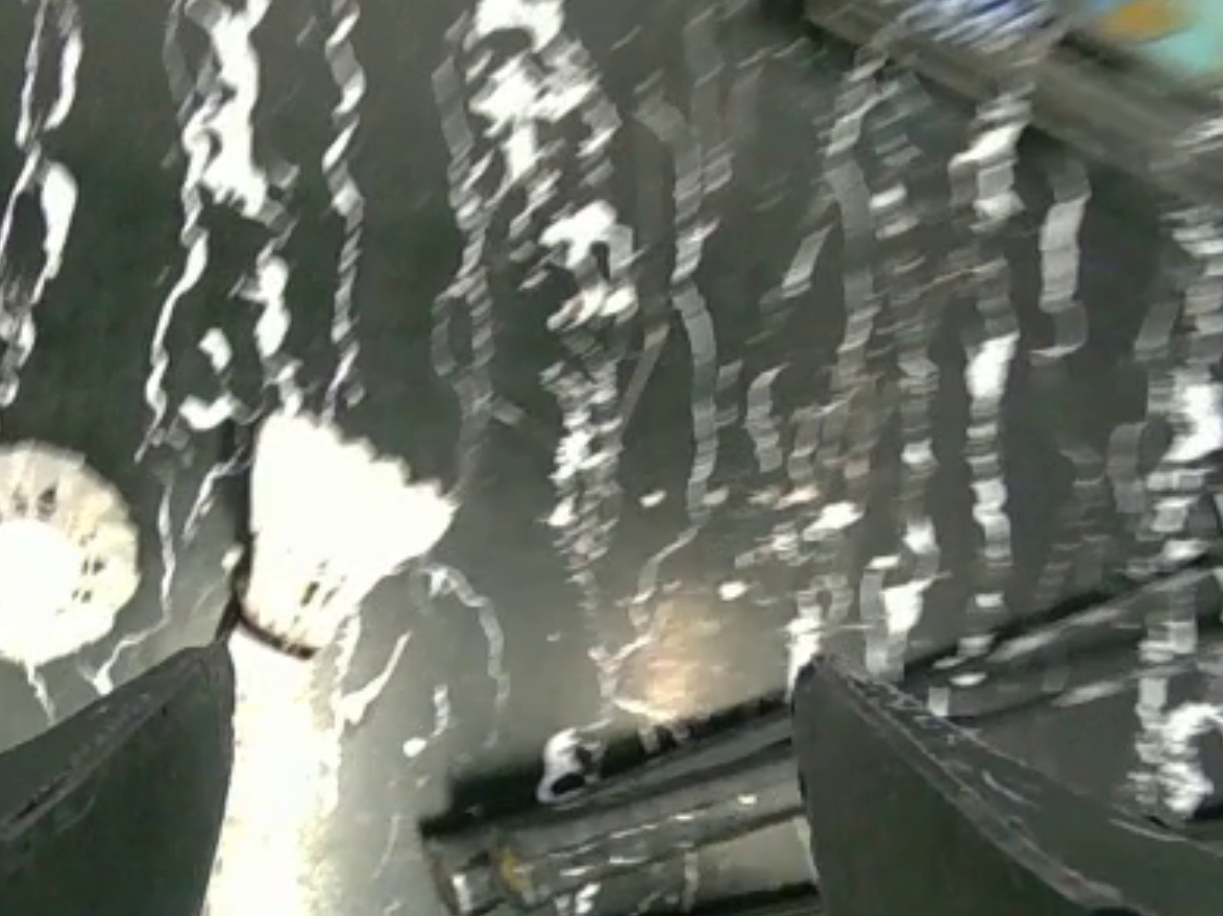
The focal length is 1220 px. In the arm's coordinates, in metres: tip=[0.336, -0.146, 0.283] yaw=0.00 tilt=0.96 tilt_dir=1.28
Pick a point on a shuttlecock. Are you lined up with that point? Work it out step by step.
Shuttlecock: pixel (342, 520)
Where the gripper would land if lowered straight down: (205, 596)
Error right in the image ≈ 0.034 m
Error up in the image ≈ 0.024 m
Image right, in the arm's axes = (cos(yaw), sin(yaw)) = (cos(0.00), sin(0.00)) = (1.000, 0.000)
Image up, in the arm's axes = (-sin(yaw), cos(yaw)) = (0.000, 1.000)
Move = error right × image right + error up × image up = 0.034 × (1.000, 0.000) + 0.024 × (0.000, 1.000) = (0.034, 0.024) m
New position = tip + move = (0.336, -0.146) + (0.034, 0.024) = (0.370, -0.122) m
Distance to move = √(0.034² + 0.024²) = 0.042 m
Lined up (within 0.02 m)? 0.042 ≥ 0.02, so no
